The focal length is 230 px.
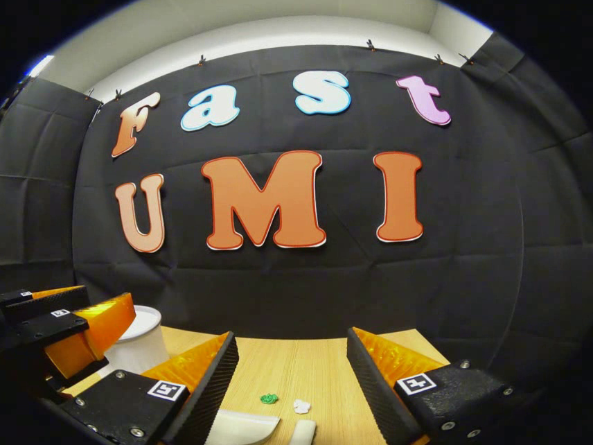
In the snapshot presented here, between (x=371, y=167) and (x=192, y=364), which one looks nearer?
(x=192, y=364)

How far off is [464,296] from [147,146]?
1.244m

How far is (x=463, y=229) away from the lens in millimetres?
554

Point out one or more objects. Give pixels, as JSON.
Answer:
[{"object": "white scrap", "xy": [302, 405]}, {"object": "small broom", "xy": [301, 443]}]

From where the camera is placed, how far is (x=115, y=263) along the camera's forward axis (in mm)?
628

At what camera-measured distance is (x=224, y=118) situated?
620mm

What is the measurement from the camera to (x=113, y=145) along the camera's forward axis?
63.6 cm

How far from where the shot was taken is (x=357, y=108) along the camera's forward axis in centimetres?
58.2

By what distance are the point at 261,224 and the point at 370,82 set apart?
651 mm

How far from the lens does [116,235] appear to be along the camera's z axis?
2.062 ft

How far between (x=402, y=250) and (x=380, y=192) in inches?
7.65

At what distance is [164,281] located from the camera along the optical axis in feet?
2.055

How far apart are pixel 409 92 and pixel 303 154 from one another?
48.5 cm

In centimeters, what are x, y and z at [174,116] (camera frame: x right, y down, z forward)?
(-42.8, -44.5, 62.5)

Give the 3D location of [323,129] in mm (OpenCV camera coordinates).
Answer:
(82, -306, 589)

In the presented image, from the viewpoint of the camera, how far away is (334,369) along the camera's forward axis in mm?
436

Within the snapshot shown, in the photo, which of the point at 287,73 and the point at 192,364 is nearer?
the point at 192,364

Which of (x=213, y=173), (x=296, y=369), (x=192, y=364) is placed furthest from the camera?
(x=213, y=173)
